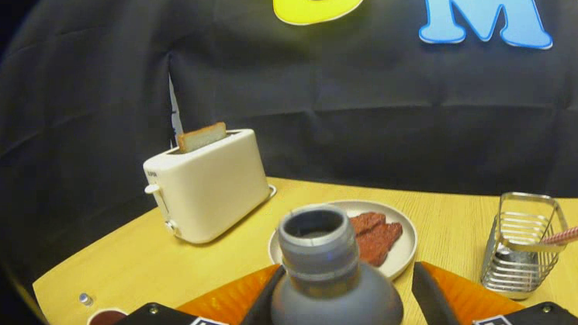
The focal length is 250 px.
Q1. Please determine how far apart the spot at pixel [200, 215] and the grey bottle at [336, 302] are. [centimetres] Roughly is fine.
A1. I'd say 37 centimetres.

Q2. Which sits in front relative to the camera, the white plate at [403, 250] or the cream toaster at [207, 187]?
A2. Pretty sure it's the white plate.

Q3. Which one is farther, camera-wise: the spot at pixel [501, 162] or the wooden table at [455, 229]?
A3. Looks like the spot at pixel [501, 162].

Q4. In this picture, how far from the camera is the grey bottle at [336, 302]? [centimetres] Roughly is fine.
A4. 9 centimetres, roughly.

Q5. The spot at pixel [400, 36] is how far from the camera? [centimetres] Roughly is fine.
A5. It's 45 centimetres away.

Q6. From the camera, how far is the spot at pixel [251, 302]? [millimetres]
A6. I'd say 103 millimetres.

